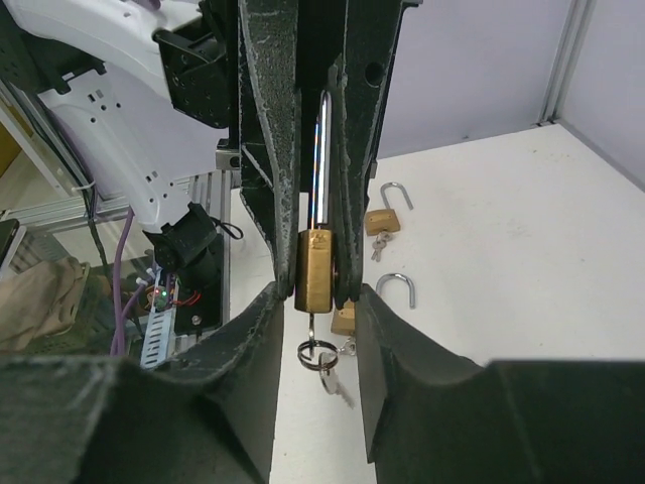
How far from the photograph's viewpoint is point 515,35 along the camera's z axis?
750 millimetres

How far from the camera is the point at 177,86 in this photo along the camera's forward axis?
28.3 cm

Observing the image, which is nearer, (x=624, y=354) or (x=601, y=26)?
(x=624, y=354)

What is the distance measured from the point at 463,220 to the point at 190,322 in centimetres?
46.1

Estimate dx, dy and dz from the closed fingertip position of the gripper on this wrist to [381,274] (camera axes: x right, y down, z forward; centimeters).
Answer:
(8.9, 2.8, 44.7)

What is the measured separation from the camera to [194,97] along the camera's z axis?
0.28 metres

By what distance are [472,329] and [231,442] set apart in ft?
1.66

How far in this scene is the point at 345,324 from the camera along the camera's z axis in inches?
20.61

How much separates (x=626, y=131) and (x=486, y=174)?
251 mm

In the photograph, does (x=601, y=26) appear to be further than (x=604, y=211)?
Yes

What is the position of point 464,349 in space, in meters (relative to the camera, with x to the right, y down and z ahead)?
(0.178, 0.133, 0.496)

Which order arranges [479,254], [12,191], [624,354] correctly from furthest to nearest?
[12,191]
[479,254]
[624,354]

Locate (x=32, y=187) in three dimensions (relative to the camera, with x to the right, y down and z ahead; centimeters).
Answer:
(-175.5, -34.8, 233.8)

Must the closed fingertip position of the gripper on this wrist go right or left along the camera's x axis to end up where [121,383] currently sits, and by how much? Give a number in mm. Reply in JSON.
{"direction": "left", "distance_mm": 16}

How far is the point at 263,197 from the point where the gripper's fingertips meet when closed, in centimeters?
5.2

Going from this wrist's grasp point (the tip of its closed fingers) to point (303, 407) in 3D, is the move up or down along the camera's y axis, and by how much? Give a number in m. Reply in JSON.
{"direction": "down", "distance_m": 0.178}

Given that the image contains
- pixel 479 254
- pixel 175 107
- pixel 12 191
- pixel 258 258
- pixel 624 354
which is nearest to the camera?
pixel 175 107

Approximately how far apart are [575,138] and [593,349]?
0.48 metres

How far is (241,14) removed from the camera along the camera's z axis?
0.14m

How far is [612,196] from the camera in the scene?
2.137 ft

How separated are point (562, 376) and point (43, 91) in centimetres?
49.4

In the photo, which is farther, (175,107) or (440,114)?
(440,114)

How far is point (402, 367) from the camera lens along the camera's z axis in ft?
0.23

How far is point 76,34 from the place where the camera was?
32.3cm

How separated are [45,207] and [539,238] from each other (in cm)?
96.6

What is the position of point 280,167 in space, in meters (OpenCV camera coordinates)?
(-0.014, -0.026, 0.131)

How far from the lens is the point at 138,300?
2.073 ft
